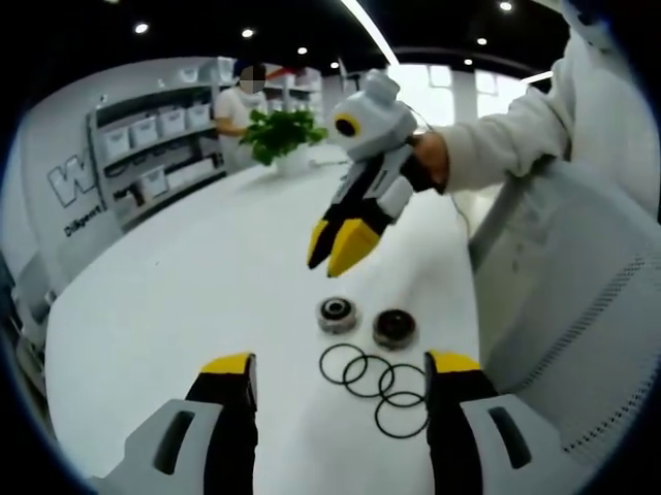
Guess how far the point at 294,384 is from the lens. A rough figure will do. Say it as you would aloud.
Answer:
seventeen centimetres
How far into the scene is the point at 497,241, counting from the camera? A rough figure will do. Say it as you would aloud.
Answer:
twenty-seven centimetres
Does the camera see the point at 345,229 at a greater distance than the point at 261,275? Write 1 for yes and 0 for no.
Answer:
0
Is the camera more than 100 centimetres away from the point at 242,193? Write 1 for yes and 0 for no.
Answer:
0
